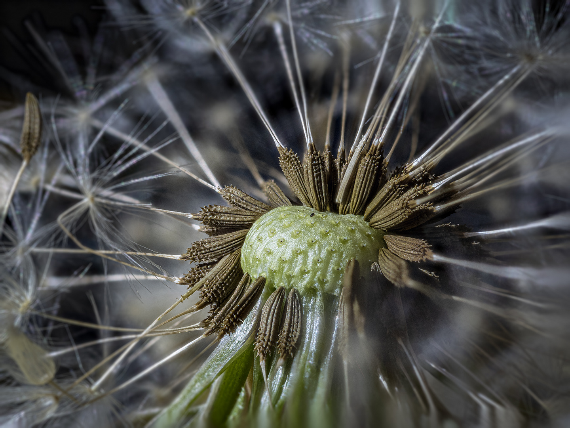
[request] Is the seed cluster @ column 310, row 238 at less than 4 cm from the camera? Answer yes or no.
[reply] yes
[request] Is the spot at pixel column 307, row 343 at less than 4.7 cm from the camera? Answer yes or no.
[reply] yes
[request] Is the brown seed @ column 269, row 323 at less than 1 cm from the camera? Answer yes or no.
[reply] no
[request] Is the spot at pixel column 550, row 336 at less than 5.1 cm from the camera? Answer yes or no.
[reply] yes
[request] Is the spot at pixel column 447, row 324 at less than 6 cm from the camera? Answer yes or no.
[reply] yes
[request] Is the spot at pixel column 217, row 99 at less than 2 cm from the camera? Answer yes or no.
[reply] no
